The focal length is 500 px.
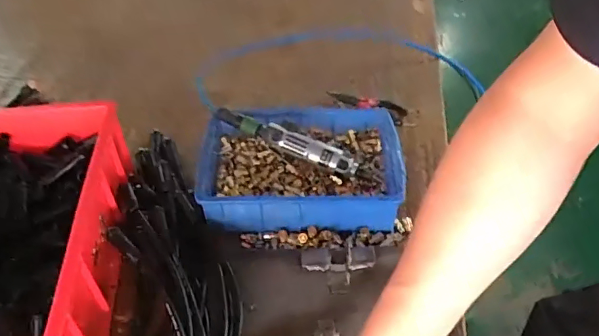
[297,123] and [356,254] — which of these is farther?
[297,123]

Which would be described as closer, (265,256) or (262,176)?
(265,256)

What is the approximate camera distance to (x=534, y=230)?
0.39 m

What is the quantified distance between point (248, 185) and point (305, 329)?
24.9 centimetres

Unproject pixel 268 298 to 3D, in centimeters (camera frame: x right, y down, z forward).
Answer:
(-4.1, 16.9, 64.4)

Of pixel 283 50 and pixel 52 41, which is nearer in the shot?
pixel 283 50

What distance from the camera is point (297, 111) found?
788 mm

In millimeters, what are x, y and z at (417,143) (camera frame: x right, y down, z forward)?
(213, -44, 896)

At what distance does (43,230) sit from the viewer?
2.179 feet

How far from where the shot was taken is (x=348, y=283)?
660mm

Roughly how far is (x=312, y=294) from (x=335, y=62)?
0.51 m

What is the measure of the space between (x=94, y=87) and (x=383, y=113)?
841 millimetres

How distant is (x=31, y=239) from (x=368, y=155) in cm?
49.6

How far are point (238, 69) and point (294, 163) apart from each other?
291 mm

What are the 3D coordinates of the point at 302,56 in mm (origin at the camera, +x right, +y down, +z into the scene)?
(6, -220, 973)

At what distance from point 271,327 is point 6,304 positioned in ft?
1.01

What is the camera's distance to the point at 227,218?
0.70 metres

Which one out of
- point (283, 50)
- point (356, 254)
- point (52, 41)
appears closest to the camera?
point (356, 254)

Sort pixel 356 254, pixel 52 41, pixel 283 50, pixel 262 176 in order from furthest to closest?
1. pixel 52 41
2. pixel 283 50
3. pixel 262 176
4. pixel 356 254

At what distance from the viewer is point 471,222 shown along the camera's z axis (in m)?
0.38

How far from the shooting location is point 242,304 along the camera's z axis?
0.64 metres

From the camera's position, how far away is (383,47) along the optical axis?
39.72 inches

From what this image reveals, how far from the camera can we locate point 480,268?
39.4 cm
